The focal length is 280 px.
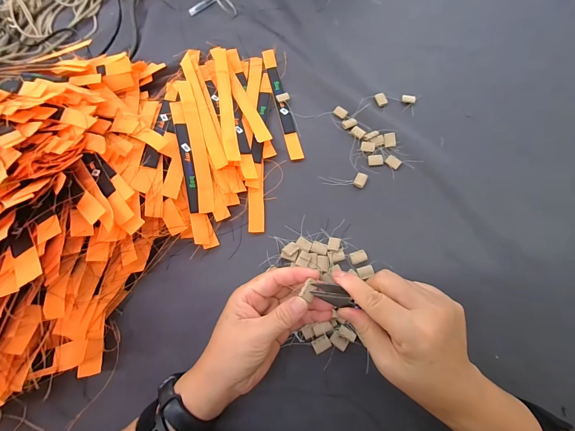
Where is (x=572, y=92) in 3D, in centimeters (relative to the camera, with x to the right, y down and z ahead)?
(45.9, -19.9, 45.3)

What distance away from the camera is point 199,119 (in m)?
0.411

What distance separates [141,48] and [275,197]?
0.377 metres

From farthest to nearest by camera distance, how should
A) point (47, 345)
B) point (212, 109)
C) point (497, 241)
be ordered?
point (212, 109), point (497, 241), point (47, 345)

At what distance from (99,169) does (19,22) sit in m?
0.441

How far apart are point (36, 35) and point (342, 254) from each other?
669 mm

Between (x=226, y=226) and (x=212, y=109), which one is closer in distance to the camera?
(x=226, y=226)

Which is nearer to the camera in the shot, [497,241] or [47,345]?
[47,345]

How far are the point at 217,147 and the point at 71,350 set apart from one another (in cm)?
28.8

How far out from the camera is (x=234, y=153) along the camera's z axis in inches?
15.15

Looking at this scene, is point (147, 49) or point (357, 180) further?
point (147, 49)

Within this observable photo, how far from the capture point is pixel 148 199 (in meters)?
0.341

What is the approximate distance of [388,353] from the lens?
0.764 ft

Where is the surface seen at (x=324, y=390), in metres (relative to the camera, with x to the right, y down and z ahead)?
(0.040, 0.188, 0.302)

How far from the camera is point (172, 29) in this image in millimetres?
518

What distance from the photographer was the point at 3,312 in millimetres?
261

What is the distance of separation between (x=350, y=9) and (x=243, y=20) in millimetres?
196

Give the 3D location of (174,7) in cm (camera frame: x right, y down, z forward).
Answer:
(-21.3, -39.3, 53.0)

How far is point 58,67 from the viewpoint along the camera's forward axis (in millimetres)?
417

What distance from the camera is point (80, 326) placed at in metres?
0.300

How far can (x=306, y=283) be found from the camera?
25.3cm

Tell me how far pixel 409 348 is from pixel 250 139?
32.2 cm

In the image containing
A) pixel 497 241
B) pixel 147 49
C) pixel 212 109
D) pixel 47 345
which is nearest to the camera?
pixel 47 345
